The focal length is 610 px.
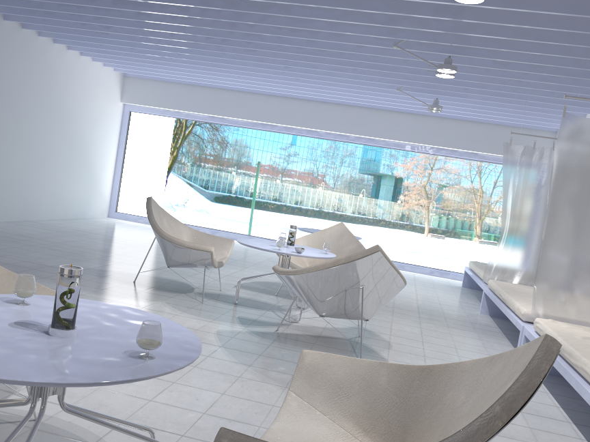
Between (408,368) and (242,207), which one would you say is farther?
(242,207)

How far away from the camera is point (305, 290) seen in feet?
13.0

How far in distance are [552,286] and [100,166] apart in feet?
25.2

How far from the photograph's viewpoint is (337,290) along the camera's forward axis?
3.90 m

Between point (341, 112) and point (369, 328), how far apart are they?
540 cm

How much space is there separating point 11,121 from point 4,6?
1467mm

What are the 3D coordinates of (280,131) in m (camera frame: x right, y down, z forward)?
(-0.24, -1.47, 9.98)

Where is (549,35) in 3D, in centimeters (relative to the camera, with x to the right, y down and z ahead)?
(198, -144, 476)

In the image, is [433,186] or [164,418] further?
[433,186]

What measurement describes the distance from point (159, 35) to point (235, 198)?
530cm

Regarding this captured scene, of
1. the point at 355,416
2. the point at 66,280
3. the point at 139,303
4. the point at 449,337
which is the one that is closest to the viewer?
the point at 66,280

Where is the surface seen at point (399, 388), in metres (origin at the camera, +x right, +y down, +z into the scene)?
(0.34, 0.55, 1.99)

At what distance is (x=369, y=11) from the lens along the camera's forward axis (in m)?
5.00

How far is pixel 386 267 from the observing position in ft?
12.6

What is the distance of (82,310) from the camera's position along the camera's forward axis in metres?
1.91

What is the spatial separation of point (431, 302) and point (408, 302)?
41cm

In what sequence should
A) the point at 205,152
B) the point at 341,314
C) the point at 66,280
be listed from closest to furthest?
the point at 66,280 < the point at 341,314 < the point at 205,152

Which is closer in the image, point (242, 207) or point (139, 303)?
point (139, 303)

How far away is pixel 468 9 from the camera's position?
4526mm

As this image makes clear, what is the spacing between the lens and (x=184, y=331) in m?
1.87

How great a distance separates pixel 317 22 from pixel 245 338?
9.82ft

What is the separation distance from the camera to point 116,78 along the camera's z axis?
10029 millimetres

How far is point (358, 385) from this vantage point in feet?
6.66
